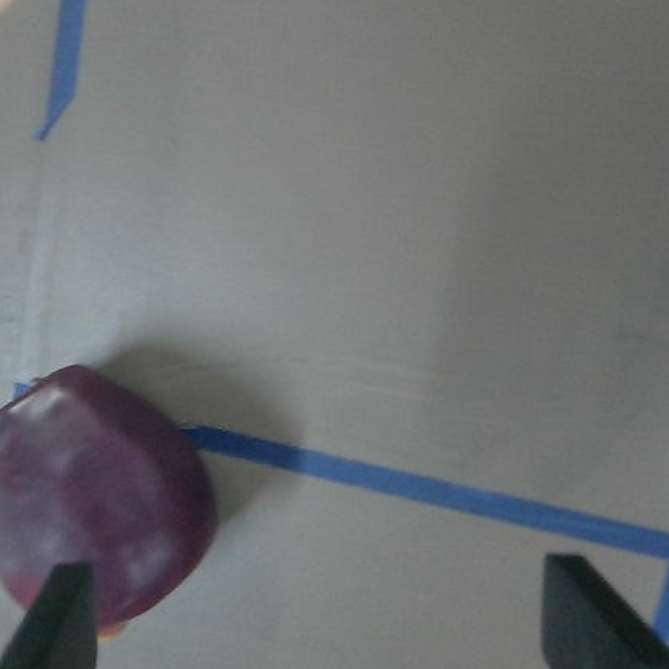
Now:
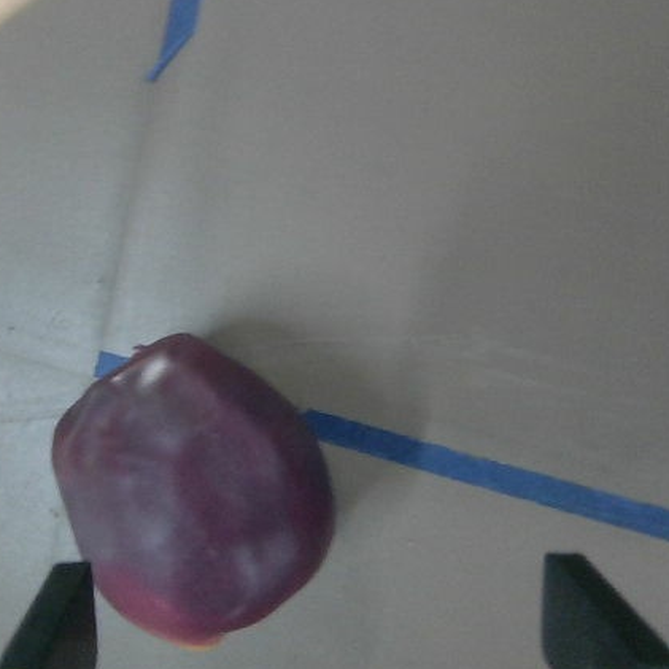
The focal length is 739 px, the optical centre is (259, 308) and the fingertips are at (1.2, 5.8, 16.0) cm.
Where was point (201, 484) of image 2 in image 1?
[85, 496]
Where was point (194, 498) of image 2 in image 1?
[79, 508]
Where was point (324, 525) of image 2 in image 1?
[205, 526]
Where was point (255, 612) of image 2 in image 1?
[142, 603]
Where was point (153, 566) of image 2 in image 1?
[46, 569]
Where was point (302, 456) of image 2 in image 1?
[178, 468]
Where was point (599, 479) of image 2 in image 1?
[455, 474]
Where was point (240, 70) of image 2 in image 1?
[118, 126]
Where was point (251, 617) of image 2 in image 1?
[140, 608]
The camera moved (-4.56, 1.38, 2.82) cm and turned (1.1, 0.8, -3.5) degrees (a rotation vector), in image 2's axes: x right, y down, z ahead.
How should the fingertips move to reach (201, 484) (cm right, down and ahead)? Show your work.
Same point in image 1: (85, 496)
Lens distortion: small
Without the rotation = (85, 496) rotated by (-1.1, -0.8, 3.5) degrees = (61, 500)
Parallax in x = 61 − 201 = -140 px
Pixels from centre = 61 − 259 = -198 px
Depth = (focal length × move right − pixels from centre × move ahead) ÷ parallax = (739 × (-4.56) − (-198) × 2.82) ÷ (-140) = (-3369.84 − (-558.36)) ÷ (-140) = -2811.48 ÷ (-140) = 20.1 cm
Right of the camera = (x − centre x) × depth ÷ focal length = (201 − 259) × 20.1 ÷ 739 = -1.6 cm
Down from the camera = (y − centre y) × depth ÷ focal length = (484 − 308) × 20.1 ÷ 739 = 4.8 cm
Offset = (right, down, depth) − fingertips = (-1.6, 4.8, 20.1) − (1.2, 5.8, 16.0) = (-2.8, -1.0, 4.1) cm
Would the fingertips close on that exact spot? no
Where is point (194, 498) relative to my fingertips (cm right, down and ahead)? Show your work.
Same point in image 1: (79, 508)
Lens distortion: small
Without the rotation = (79, 508) rotated by (-1.1, -0.8, 3.5) degrees = (55, 512)
Parallax in x = 55 − 194 = -139 px
Pixels from centre = 55 − 259 = -204 px
Depth = (focal length × move right − pixels from centre × move ahead) ÷ parallax = (739 × (-4.56) − (-204) × 2.82) ÷ (-139) = (-3369.84 − (-575.28)) ÷ (-139) = -2794.56 ÷ (-139) = 20.1 cm
Right of the camera = (x − centre x) × depth ÷ focal length = (194 − 259) × 20.1 ÷ 739 = -1.8 cm
Down from the camera = (y − centre y) × depth ÷ focal length = (498 − 308) × 20.1 ÷ 739 = 5.2 cm
Offset = (right, down, depth) − fingertips = (-1.8, 5.2, 20.1) − (1.2, 5.8, 16.0) = (-3.0, -0.6, 4.1) cm
Would the fingertips close on that exact spot? no
